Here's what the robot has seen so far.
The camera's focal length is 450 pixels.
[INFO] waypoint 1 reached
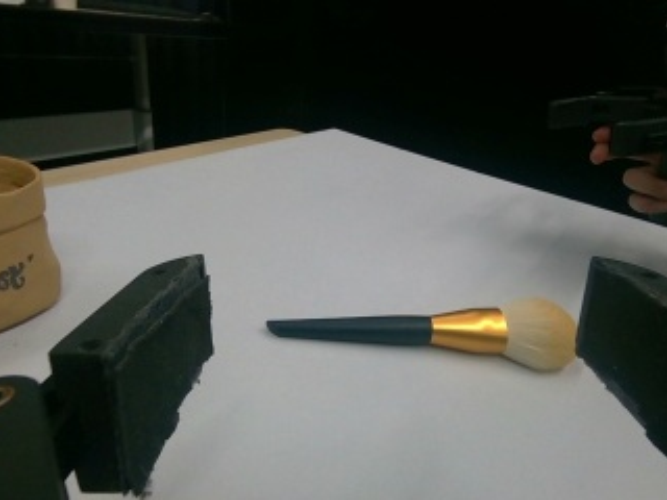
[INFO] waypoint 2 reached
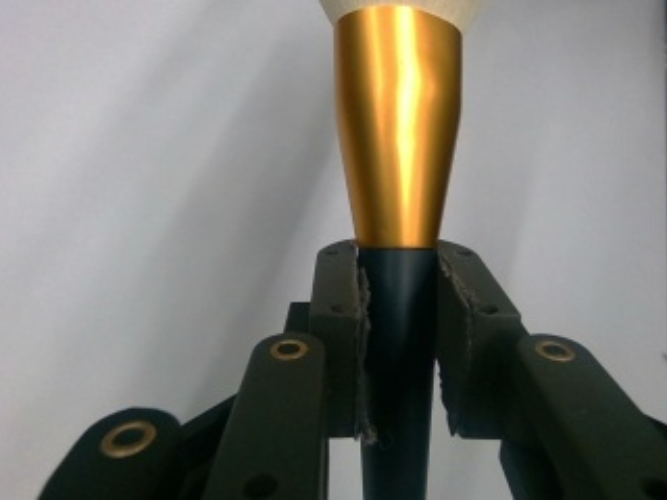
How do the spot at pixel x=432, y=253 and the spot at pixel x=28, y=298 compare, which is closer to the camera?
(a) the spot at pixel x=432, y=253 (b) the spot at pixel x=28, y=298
a
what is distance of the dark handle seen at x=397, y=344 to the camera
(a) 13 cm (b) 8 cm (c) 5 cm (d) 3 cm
b
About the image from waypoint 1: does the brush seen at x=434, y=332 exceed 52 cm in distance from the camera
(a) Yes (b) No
b
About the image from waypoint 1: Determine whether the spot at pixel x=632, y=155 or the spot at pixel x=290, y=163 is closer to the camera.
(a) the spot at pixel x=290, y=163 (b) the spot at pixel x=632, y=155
b
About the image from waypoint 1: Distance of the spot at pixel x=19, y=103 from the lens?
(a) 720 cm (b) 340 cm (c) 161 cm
c
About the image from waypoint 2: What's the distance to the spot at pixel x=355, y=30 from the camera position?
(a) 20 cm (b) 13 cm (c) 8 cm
c
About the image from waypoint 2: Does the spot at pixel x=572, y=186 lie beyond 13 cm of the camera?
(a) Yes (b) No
a
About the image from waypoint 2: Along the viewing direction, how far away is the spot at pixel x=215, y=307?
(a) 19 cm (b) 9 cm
a
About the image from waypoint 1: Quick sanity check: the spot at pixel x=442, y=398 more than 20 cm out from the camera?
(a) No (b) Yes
b
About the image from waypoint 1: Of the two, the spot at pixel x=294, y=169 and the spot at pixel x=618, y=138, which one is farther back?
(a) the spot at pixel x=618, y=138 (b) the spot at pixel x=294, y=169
b
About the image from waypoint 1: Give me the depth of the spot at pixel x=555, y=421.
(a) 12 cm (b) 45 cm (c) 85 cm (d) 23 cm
d
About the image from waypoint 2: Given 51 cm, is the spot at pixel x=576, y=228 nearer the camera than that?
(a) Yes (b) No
a
